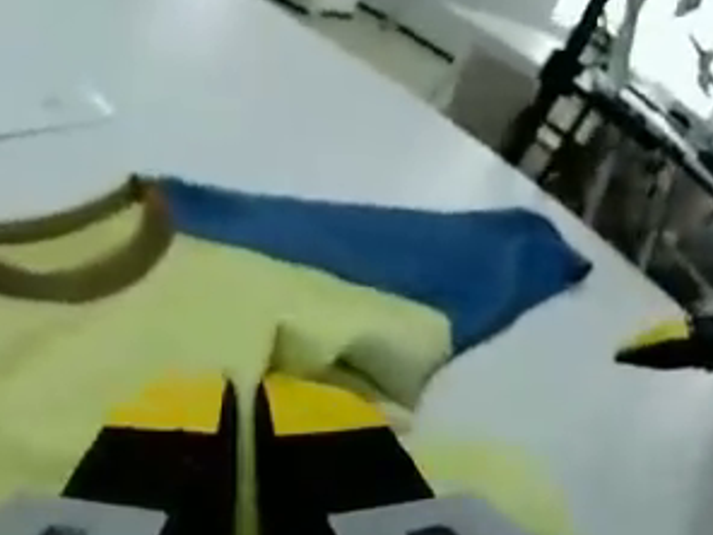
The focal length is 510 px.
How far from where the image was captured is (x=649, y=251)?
4.670 ft

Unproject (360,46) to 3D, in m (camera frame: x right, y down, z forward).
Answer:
(0.068, -1.636, 3.592)

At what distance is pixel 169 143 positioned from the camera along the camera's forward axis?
342 millimetres

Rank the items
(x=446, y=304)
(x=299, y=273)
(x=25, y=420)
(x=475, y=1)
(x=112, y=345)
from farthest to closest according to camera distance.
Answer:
(x=475, y=1)
(x=446, y=304)
(x=299, y=273)
(x=112, y=345)
(x=25, y=420)

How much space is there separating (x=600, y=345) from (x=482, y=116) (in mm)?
1898

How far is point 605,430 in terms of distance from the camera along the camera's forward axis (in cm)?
32.7

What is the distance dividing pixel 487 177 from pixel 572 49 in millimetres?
332

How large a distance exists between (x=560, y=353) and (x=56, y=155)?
385 millimetres

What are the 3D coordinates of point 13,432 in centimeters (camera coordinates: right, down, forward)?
(-12.4, 7.1, 15.6)

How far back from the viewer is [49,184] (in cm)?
25.7

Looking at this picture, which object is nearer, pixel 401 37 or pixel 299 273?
pixel 299 273

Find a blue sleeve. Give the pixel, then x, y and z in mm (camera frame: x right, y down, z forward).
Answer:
[379,256], at (16, -7, 350)

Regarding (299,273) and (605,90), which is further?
(605,90)

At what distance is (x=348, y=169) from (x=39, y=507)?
390 mm

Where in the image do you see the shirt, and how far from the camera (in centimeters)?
(102, 341), 20.7 centimeters

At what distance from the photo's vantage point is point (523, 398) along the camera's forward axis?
0.316m

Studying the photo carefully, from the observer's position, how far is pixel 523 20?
13.123 feet

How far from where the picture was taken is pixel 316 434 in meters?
0.096

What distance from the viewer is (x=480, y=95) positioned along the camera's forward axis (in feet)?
6.843
